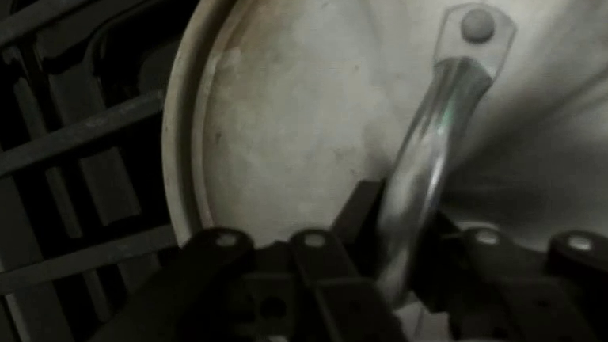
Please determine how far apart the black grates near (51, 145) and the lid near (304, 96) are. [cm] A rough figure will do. It comes to 12 cm.
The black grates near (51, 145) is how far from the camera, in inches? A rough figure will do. I'd estimate 10 in.
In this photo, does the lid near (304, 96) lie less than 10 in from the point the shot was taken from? Yes.
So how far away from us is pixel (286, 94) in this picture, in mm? Looks like 182 mm.
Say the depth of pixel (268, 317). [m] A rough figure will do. I'd say 0.12 m.
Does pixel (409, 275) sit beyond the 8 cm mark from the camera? Yes.
